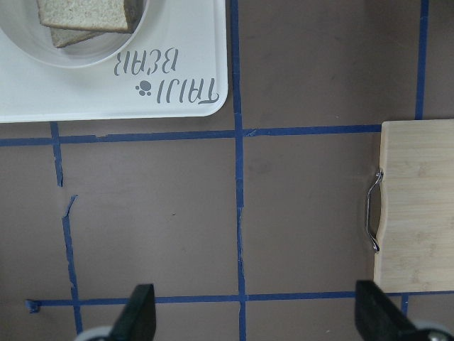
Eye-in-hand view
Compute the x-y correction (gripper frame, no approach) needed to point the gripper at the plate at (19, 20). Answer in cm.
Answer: The in-plane displacement from the gripper axis to the plate at (19, 20) amounts to 27.7 cm to the left and 21.7 cm up.
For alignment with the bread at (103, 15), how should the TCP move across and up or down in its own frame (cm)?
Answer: Shift 15.7 cm to the left and 21.0 cm up.
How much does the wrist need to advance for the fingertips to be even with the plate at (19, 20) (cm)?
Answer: 27.8 cm from the fingertips.
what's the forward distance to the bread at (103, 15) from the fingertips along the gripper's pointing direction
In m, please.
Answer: 0.244 m more.
